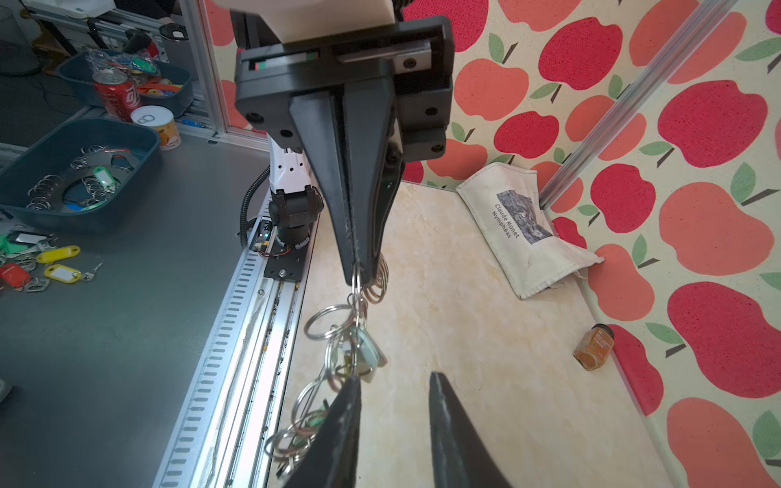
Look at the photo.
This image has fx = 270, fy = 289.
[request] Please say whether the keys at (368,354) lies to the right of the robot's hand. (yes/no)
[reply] no
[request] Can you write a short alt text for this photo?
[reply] A robot gripper holds a dangling bunch of metal rings over a work surface, with bins of small items nearby.
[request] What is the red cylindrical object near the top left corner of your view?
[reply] A soda can
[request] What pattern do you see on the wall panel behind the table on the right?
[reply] It has red and orange apples with green leaves on a cream background.
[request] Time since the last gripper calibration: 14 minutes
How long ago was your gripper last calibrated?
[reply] 14 minutes ago
